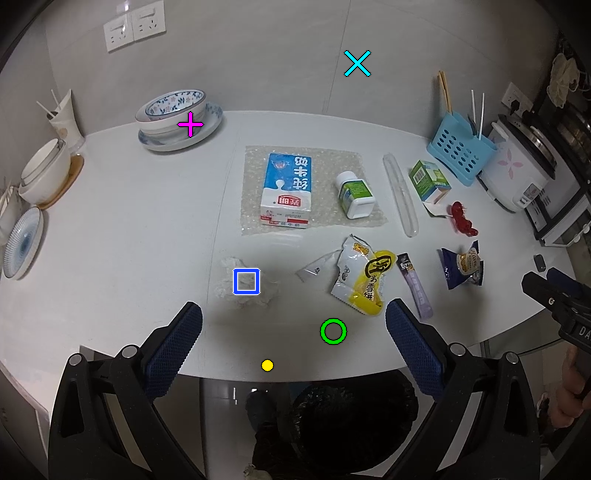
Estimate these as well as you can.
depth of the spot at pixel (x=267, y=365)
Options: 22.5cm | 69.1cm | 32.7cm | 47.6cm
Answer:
22.5cm
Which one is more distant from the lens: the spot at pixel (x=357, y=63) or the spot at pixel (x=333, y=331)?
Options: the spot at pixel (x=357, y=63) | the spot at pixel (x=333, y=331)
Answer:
the spot at pixel (x=357, y=63)
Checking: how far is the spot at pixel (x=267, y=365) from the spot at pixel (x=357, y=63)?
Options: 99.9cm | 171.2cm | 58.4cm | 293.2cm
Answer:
58.4cm
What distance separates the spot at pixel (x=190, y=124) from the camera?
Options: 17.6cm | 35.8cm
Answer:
35.8cm
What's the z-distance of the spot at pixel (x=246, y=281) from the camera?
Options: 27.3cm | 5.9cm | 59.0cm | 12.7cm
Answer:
27.3cm
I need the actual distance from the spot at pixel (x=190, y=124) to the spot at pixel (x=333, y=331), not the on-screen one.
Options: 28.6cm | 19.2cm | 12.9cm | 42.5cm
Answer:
42.5cm
